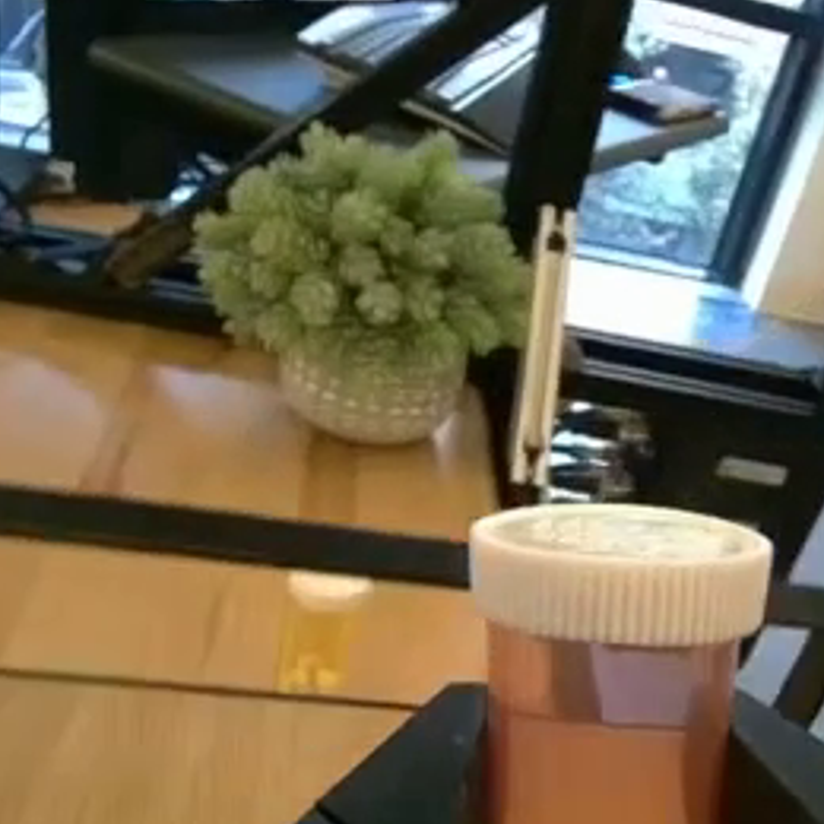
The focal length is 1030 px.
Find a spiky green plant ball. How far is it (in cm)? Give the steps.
Pixel: (362, 270)
Endpoints: (197, 240), (513, 253)
Size in the image = √((513 - 197)² + (253 - 240)²) = 316 px
Physical size ≈ 15.5 cm
Distance from the camera = focal length × physical size / size in the image = 1030 × 15.5 / 316 = 50.5 cm
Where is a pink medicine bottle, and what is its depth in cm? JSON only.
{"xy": [616, 587], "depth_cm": 9.2}
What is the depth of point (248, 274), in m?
0.485
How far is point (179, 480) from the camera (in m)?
0.483
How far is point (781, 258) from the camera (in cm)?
276.4
